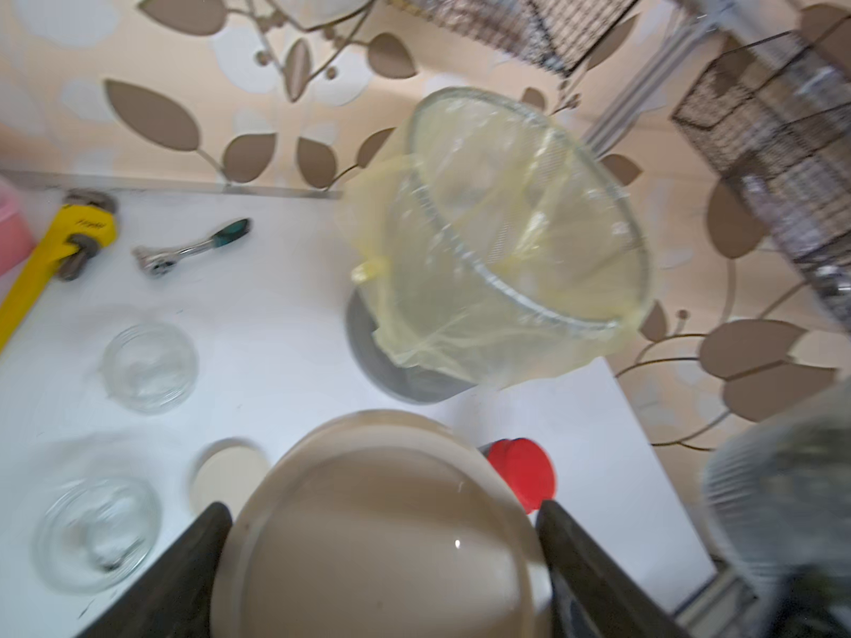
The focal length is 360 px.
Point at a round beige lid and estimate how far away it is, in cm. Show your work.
Position in the image: (383, 539)
Endpoints: (234, 524), (530, 524)
Size in pixels = 530 − 234 = 296 px
True size ≈ 8.0 cm
Depth = focal length × true size / size in pixels = 360 × 8.0 / 296 = 9.7 cm
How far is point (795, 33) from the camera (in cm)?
48.4
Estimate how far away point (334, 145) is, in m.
0.574
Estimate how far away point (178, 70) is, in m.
0.433
